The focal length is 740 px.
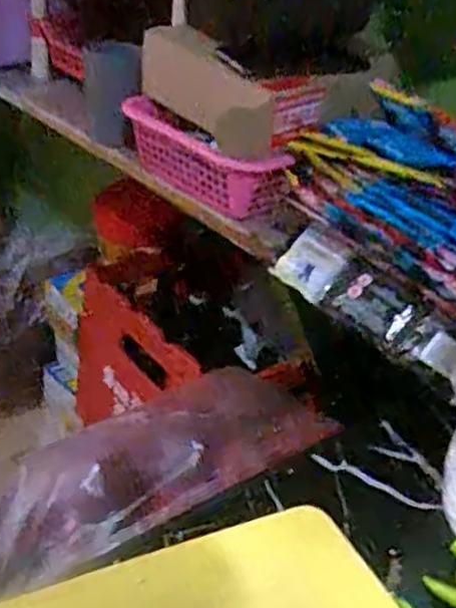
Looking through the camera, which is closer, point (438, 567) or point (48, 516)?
point (438, 567)

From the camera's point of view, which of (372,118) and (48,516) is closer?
(48,516)

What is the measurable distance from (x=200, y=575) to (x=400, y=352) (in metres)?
0.271

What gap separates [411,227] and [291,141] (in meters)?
0.156

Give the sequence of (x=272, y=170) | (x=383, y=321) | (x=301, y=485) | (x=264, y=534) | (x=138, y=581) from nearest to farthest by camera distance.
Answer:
(x=138, y=581), (x=264, y=534), (x=301, y=485), (x=383, y=321), (x=272, y=170)

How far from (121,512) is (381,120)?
0.428 metres

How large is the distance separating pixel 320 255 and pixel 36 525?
0.342 m

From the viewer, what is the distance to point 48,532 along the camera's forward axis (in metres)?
0.570

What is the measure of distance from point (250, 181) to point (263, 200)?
0.076 ft

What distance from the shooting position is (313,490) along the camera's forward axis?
1.850 feet

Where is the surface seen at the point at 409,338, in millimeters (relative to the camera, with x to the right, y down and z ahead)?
(155, 30, 635)

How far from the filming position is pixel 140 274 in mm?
1020

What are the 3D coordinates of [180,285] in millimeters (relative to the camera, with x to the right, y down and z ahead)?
(-64, -25, 998)

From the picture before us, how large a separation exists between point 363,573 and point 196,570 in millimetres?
114

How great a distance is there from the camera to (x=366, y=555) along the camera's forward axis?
0.524 meters

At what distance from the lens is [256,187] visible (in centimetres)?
75.2

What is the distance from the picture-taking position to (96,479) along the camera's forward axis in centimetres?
59.2

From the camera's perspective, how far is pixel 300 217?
2.430 ft

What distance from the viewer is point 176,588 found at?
0.455 m

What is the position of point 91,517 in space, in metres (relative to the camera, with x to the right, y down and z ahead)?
(-0.108, 0.169, 0.581)

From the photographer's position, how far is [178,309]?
40.02 inches

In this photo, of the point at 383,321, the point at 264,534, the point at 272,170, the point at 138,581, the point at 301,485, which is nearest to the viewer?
the point at 138,581
